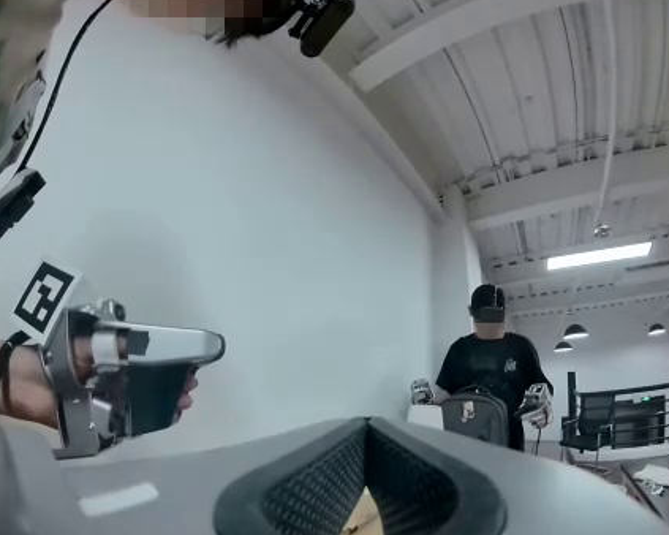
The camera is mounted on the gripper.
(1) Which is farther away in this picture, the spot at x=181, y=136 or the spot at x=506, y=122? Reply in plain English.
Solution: The spot at x=506, y=122 is more distant.
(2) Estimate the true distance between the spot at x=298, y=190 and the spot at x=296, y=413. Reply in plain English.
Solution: ~31.9 inches
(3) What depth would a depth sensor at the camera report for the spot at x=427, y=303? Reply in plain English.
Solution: It's about 63.8 inches away.
